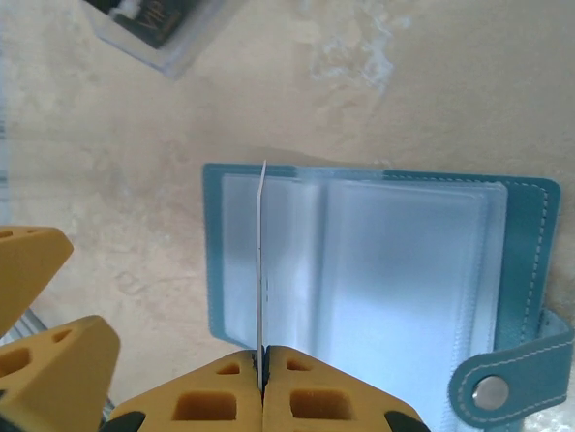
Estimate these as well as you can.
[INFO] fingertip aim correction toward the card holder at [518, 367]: 6.8 cm right / 0.7 cm down
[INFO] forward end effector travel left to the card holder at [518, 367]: 0.7 cm
